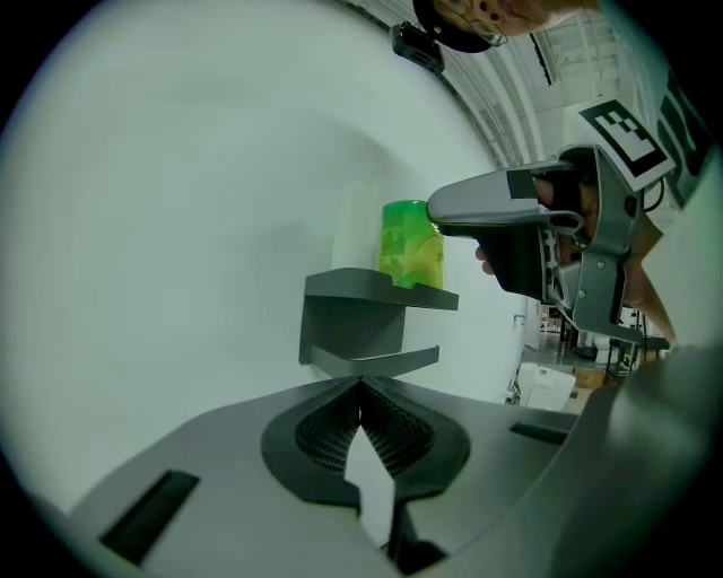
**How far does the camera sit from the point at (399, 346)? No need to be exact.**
Somewhere near 27 centimeters.

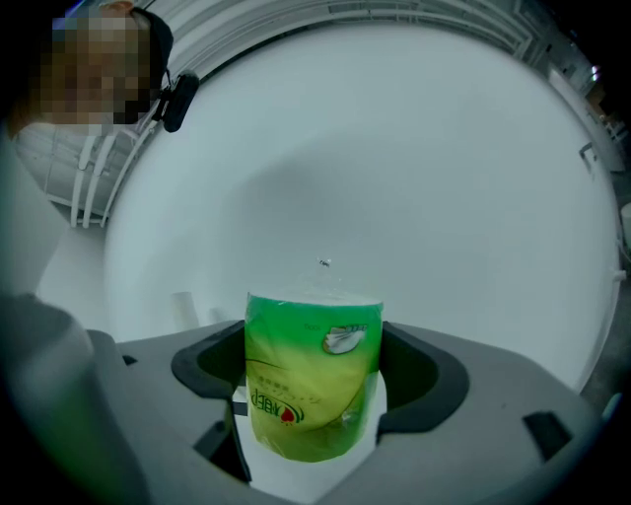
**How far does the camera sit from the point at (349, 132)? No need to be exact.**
Somewhere near 20 centimeters.

